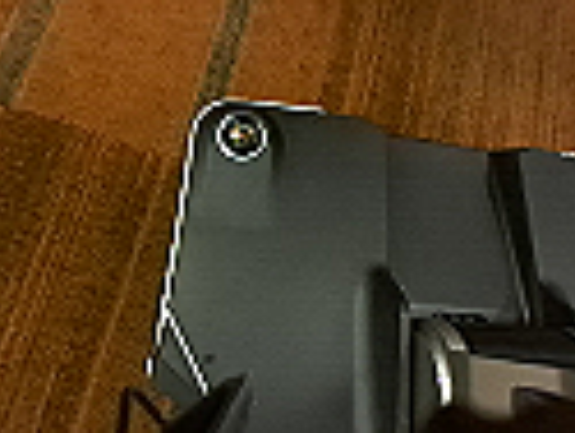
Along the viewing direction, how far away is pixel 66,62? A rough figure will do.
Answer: approx. 0.72m
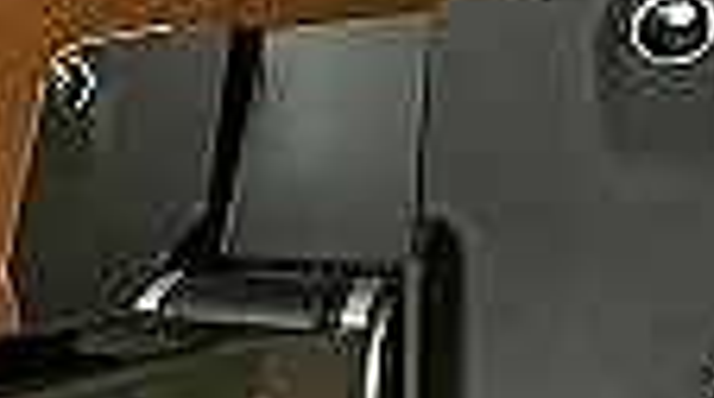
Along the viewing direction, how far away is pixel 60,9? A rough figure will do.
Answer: approx. 0.95m
